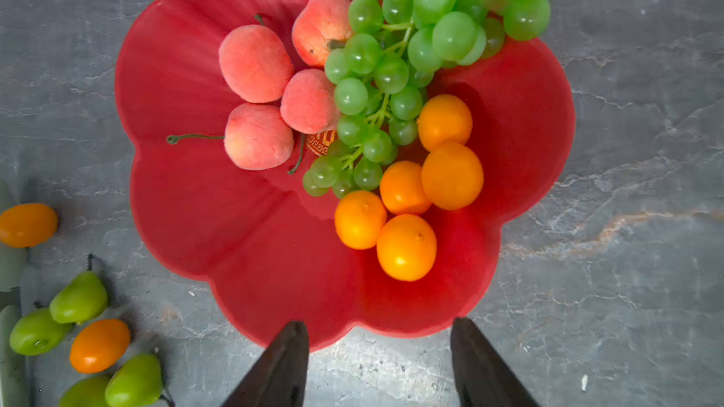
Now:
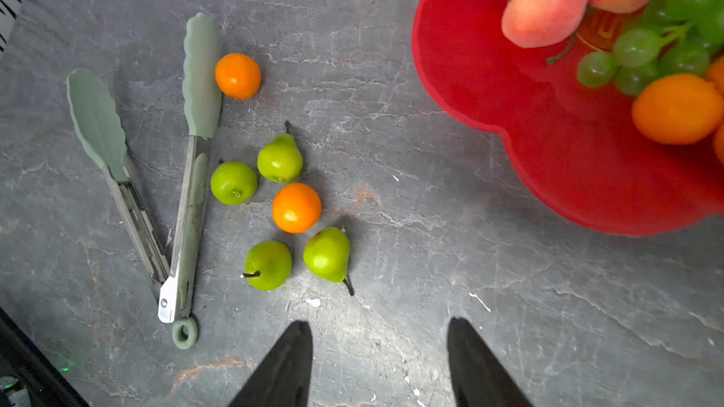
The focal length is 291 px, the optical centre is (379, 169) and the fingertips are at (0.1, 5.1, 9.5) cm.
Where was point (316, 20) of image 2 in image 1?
[100, 152]
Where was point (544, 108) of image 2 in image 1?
[283, 219]
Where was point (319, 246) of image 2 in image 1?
[115, 384]
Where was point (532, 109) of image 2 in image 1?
[270, 225]
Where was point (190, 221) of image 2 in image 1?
[7, 376]
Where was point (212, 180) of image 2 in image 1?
[11, 339]
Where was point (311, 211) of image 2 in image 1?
[113, 345]
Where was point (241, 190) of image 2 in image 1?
[45, 339]
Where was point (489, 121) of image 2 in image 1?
[200, 271]
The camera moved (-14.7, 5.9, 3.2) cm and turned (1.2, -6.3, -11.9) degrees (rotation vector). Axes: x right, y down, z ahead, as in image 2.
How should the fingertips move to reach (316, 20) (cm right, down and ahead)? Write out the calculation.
In image 1: (100, 152)
Lens distortion: small
Corrected for the turn = (100, 152) rotated by (-1.2, 6.3, 11.9) degrees = (164, 111)
Parallax in x = 164 - 316 = -152 px
Pixels from centre = 164 - 379 = -215 px
Depth = (focal length * move right - pixels from centre * move ahead) / parallax = (291 * (-14.7) - (-215) * 3.2) / (-152) = (-4277.7 - (-688)) / (-152) = -3589.7 / (-152) = 23.6 cm
Right of the camera ~ -5.1 cm
Down from the camera ~ -11.3 cm
From the fingertips = (right, down, depth) - fingertips = (-5.1, -11.3, 23.6) - (0.1, 5.1, 9.5) = (-5.2, -16.4, 14.1) cm
Between the fingers? no
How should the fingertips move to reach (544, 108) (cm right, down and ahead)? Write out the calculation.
In image 1: (283, 219)
Lens distortion: small
Corrected for the turn = (283, 219) rotated by (-1.2, 6.3, 11.9) degrees = (308, 207)
Parallax in x = 308 - 544 = -236 px
Pixels from centre = 308 - 379 = -71 px
Depth = (focal length * move right - pixels from centre * move ahead) / parallax = (291 * (-14.7) - (-71) * 3.2) / (-236) = (-4277.7 - (-227.2)) / (-236) = -4050.5 / (-236) = 17.2 cm
Right of the camera ~ 9.8 cm
Down from the camera ~ -3.4 cm
From the fingertips = (right, down, depth) - fingertips = (9.8, -3.4, 17.2) - (0.1, 5.1, 9.5) = (9.7, -8.5, 7.7) cm
Between the fingers? no
